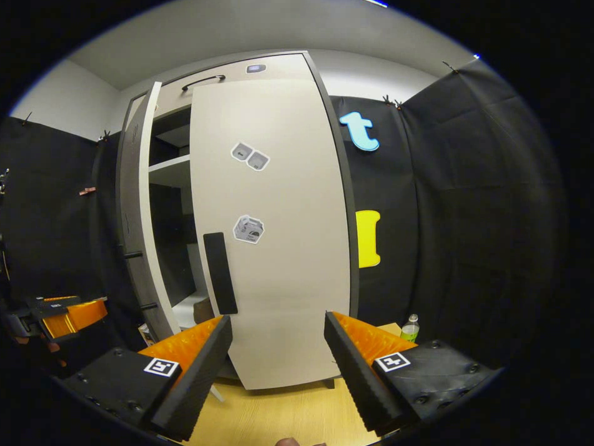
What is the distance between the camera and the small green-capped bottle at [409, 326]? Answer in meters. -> 0.532m
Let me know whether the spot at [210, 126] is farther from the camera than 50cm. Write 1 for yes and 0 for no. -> 0
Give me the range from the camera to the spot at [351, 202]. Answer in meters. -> 0.344m
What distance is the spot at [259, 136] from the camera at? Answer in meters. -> 0.317m
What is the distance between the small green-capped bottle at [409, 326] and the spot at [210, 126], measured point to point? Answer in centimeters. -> 85.4cm
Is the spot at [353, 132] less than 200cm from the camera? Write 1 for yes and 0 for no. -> 1
